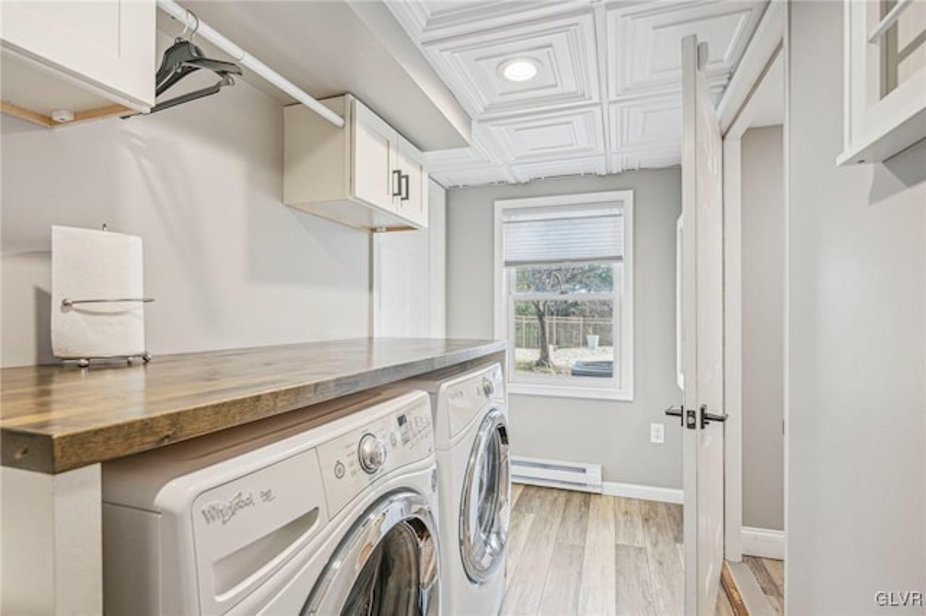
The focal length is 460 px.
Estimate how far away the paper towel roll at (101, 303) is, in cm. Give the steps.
Opposite edges: (84, 228), (84, 365)
Actual size ≈ 30.6 cm
Apparent size = 365 − 228 = 137 px
Distance = focal length × actual size ÷ apparent size = 460 × 30.6 ÷ 137 = 102.7 cm
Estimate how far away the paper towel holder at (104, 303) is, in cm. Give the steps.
Opposite edges: (61, 301), (153, 301)
Actual size ≈ 20.3 cm
Apparent size = 153 − 61 = 92 px
Distance = focal length × actual size ÷ apparent size = 460 × 20.3 ÷ 92 = 101.5 cm
